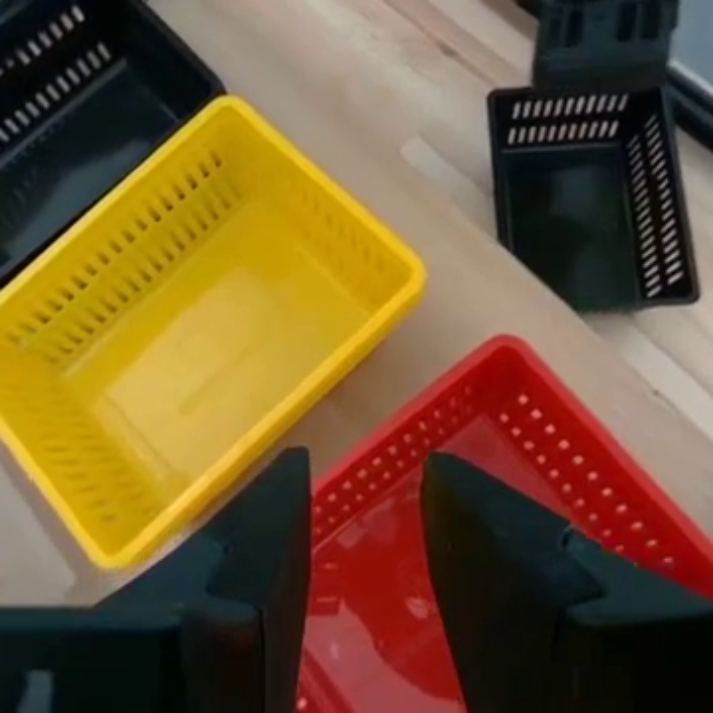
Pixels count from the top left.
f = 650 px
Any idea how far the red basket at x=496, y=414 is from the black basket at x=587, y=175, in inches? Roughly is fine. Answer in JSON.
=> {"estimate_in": 11}
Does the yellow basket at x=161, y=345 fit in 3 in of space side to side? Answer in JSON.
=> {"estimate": false}
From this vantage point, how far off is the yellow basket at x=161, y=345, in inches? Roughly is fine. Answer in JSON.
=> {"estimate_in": 12}
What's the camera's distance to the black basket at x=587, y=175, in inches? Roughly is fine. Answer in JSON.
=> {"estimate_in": 18}
